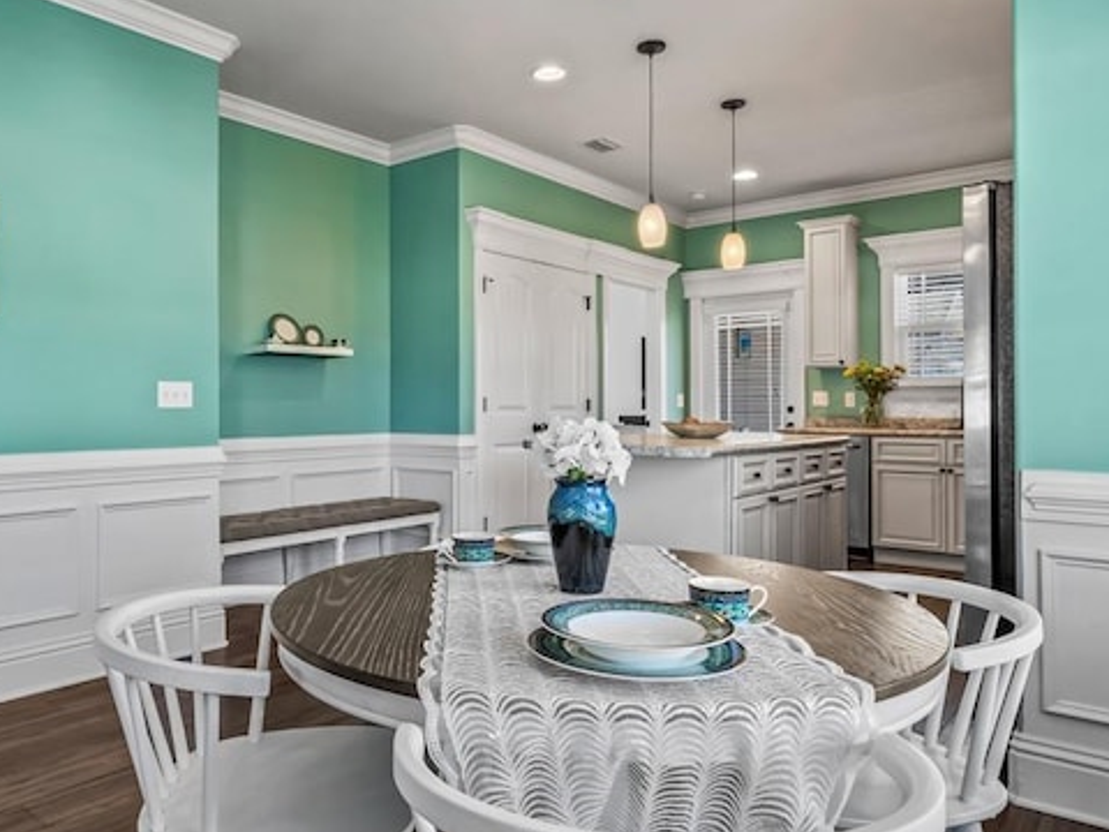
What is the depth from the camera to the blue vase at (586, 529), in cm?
156.6
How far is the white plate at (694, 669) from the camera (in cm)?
114.3
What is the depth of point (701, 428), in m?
4.115
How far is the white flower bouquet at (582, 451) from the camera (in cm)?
160.0
